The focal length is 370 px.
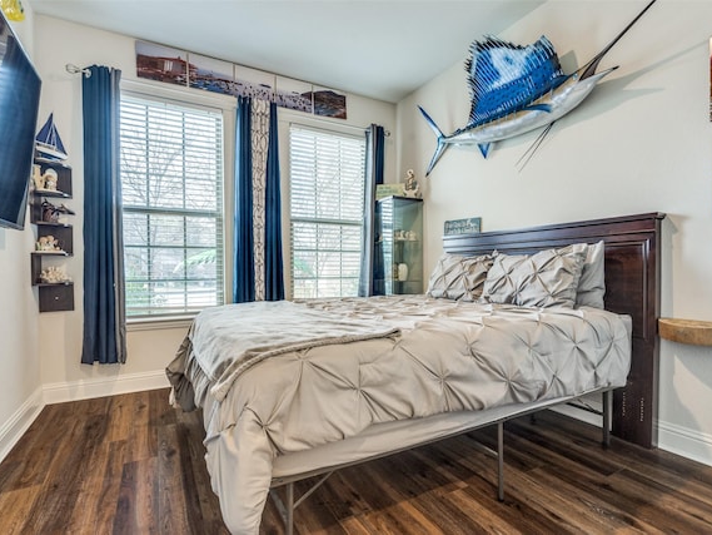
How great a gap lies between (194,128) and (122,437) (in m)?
2.56

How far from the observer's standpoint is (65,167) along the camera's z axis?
291cm

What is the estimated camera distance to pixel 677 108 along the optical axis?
6.57 feet

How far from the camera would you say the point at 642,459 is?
1.92 meters

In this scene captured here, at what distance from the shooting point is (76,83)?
9.79ft

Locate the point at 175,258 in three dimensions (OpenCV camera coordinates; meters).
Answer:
(-1.62, -0.08, 3.38)

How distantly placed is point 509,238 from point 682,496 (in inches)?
69.5

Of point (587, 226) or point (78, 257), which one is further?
point (78, 257)

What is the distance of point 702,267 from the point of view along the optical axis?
75.1 inches

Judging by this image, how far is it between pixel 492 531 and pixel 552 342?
816 mm

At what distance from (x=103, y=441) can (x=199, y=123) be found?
265 centimetres

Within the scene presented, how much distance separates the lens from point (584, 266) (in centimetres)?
220

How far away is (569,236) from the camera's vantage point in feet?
7.95

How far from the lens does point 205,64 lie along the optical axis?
3421 millimetres

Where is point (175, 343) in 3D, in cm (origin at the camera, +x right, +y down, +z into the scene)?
(-159, 67, 331)

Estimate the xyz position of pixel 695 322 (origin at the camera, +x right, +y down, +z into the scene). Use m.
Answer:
(1.74, 0.28, 1.87)

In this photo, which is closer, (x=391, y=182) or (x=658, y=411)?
(x=658, y=411)

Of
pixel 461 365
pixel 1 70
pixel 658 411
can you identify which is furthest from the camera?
pixel 658 411

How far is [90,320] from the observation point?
9.63 ft

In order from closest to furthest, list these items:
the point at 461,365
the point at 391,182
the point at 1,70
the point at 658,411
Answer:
the point at 461,365 < the point at 1,70 < the point at 658,411 < the point at 391,182

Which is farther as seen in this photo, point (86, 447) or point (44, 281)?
point (44, 281)

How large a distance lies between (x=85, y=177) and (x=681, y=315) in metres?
4.09

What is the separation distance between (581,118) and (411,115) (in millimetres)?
2081
